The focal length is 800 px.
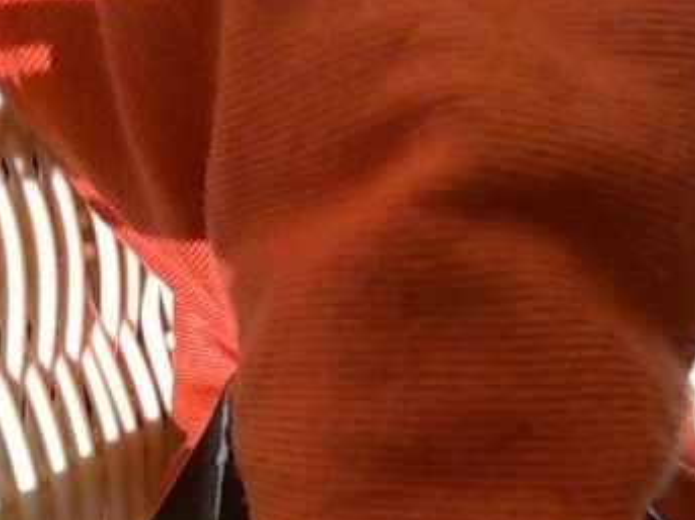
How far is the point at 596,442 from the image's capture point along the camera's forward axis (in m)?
0.06

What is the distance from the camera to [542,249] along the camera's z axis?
60 mm

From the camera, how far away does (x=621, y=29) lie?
6.4 cm

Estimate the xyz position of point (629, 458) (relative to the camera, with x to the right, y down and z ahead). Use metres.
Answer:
(0.021, 0.015, 0.060)

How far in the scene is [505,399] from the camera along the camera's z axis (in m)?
0.06

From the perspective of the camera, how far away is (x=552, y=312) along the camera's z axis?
0.06m

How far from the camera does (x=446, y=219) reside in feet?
0.20

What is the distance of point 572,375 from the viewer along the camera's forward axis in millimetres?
59

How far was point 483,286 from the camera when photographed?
0.194ft

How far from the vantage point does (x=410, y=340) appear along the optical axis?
0.06 m

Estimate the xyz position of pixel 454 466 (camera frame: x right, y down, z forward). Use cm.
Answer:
(0.8, 1.5, 5.8)

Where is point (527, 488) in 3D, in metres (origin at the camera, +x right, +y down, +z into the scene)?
(0.013, 0.017, 0.058)
